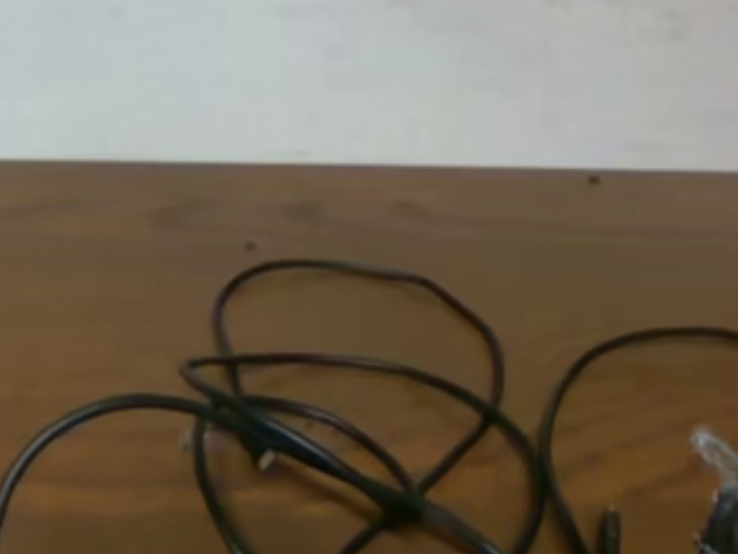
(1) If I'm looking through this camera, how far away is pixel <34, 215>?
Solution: 498mm.
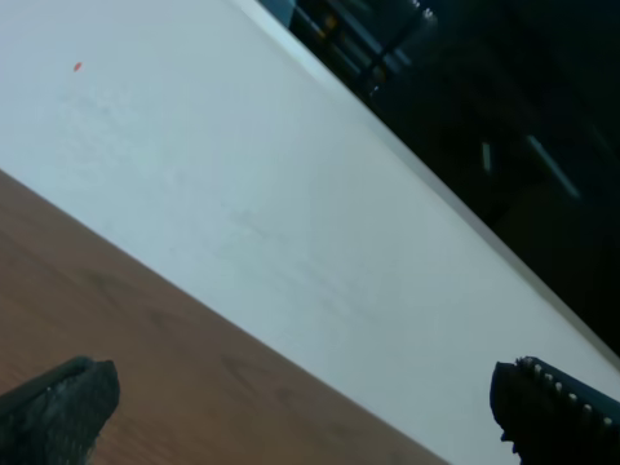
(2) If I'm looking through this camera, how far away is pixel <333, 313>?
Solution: 674mm.
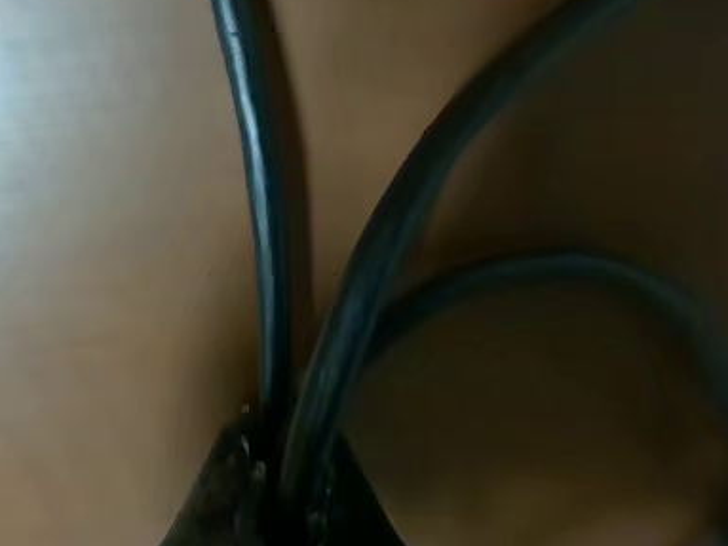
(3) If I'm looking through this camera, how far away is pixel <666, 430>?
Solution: 116mm.
